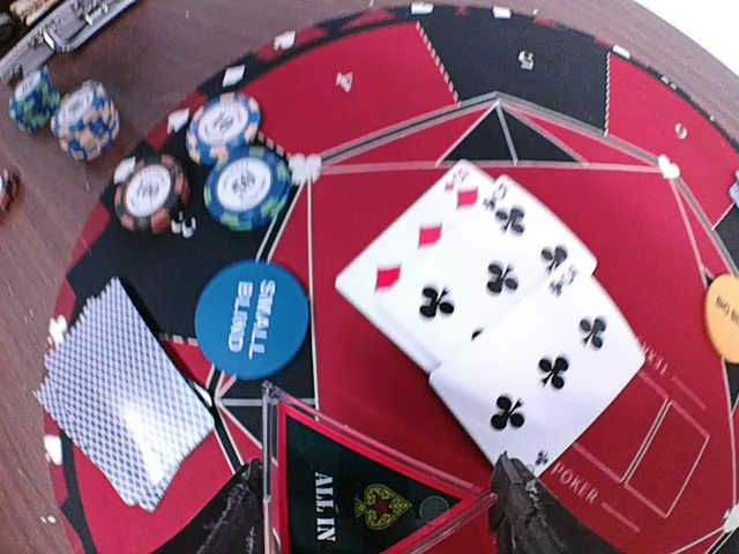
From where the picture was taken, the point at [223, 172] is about 17.1 cm away.
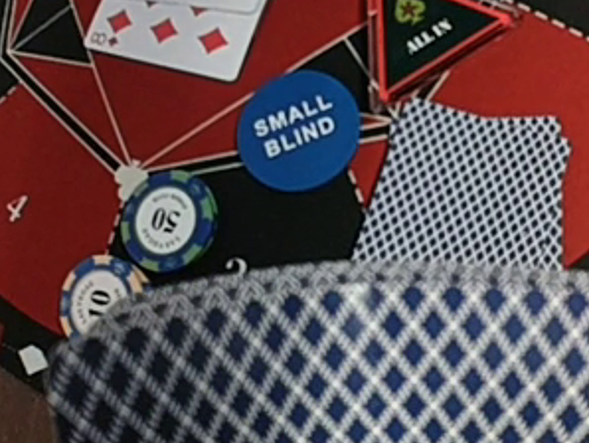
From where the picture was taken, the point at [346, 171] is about 24.3 cm away.
